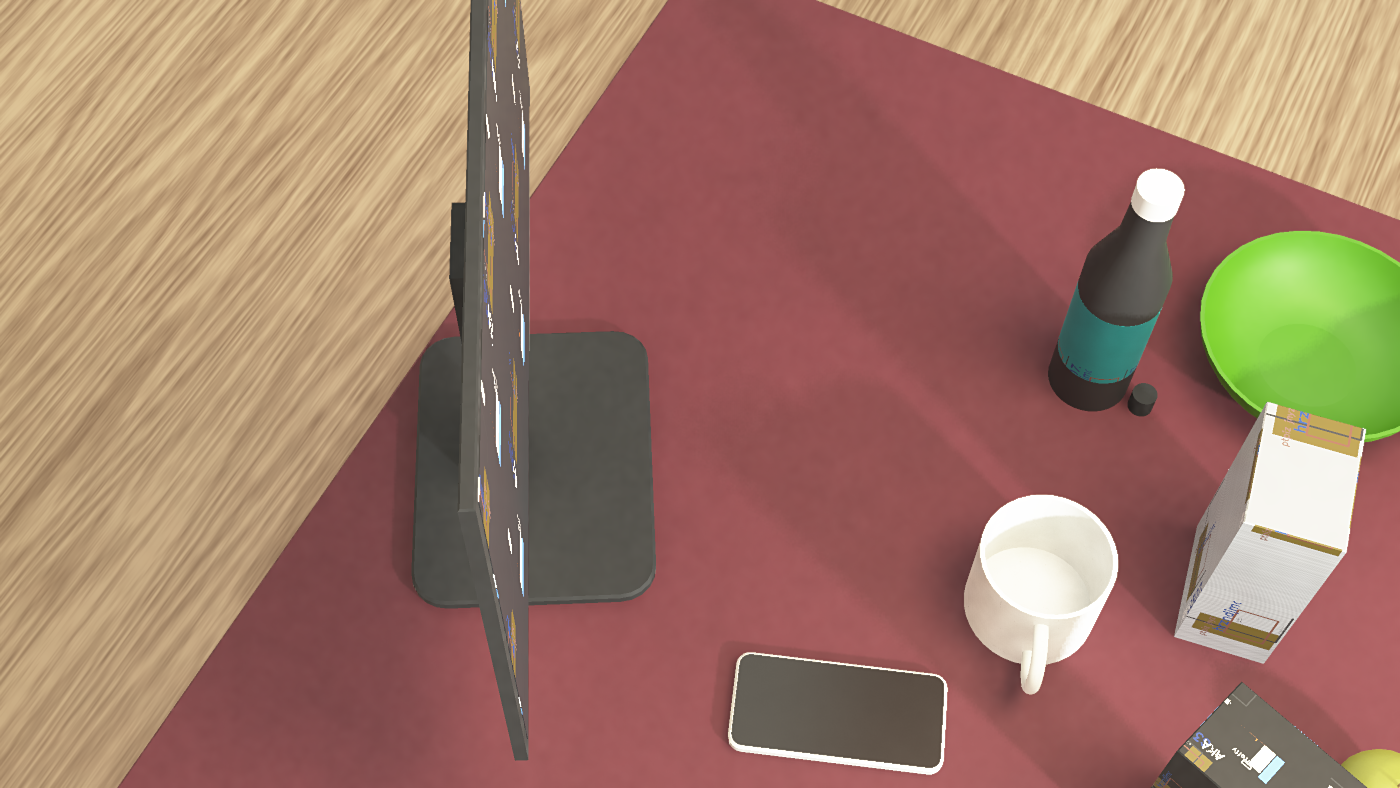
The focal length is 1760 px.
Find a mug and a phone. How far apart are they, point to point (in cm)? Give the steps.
Mug: at (1039, 576), depth ≈ 123.2 cm
Phone: at (838, 713), depth ≈ 117.4 cm
Gap in the image plane ≈ 16.8 cm
Depth gap = 123.2 - 117.4 = 5.8 cm
Distance = √(gap in the image plane² + depth gap²) = √(16.8² + 5.8²) = 17.8 cm
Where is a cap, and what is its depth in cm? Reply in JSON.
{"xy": [1142, 399], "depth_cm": 129.1}
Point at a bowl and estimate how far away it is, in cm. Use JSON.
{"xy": [1308, 328], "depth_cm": 134.2}
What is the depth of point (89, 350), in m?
2.18
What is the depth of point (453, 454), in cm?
127.0
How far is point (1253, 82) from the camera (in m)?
2.42
